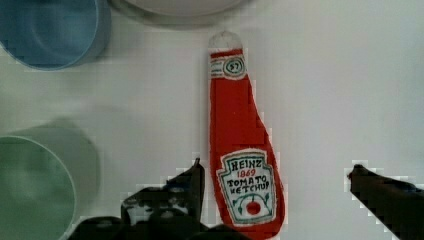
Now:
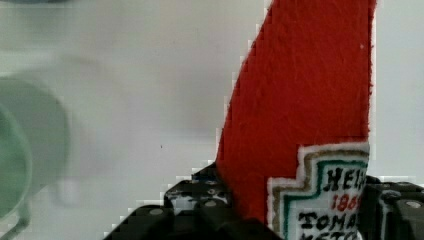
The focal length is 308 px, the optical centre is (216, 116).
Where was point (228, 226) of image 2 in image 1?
on the gripper
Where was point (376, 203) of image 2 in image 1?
on the gripper
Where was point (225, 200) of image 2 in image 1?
on the gripper
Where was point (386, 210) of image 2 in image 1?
on the gripper
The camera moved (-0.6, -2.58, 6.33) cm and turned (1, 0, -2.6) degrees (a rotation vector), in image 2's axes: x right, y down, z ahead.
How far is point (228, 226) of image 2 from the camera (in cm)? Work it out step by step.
Same point in image 1: it moves with the camera, so can't triangulate
Depth by eye ≈ 8.6 cm
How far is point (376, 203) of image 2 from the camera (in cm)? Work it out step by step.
Same point in image 1: it moves with the camera, so can't triangulate
Depth by eye ≈ 12.0 cm
